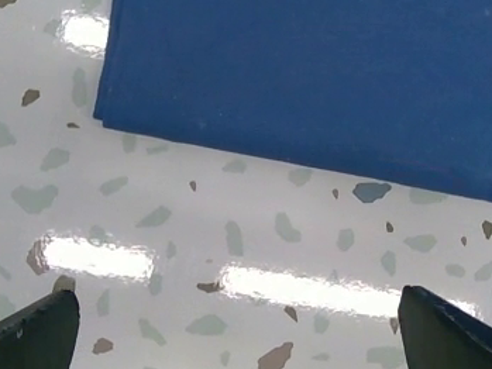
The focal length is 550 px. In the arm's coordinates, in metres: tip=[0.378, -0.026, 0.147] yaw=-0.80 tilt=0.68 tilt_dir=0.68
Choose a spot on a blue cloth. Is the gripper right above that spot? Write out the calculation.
Blue cloth: pixel (488, 31)
Going straight down, the gripper lands at: (230, 209)
Error right in the image ≈ 0.128 m
Error up in the image ≈ 0.089 m
Image right, in the arm's axes = (cos(yaw), sin(yaw)) = (cos(-0.80), sin(-0.80)) = (0.697, -0.717)
Image up, in the arm's axes = (-sin(yaw), cos(yaw)) = (0.717, 0.697)
Move = error right · image right + error up · image up = 0.128 · (0.697, -0.717) + 0.089 · (0.717, 0.697) = (0.153, -0.030) m
New position = tip + move = (0.378, -0.026) + (0.153, -0.030) = (0.531, -0.056) m
Distance to move = √(0.153² + (-0.030)²) = 0.156 m
Lined up (within 0.02 m)? 0.156 ≥ 0.02, so no
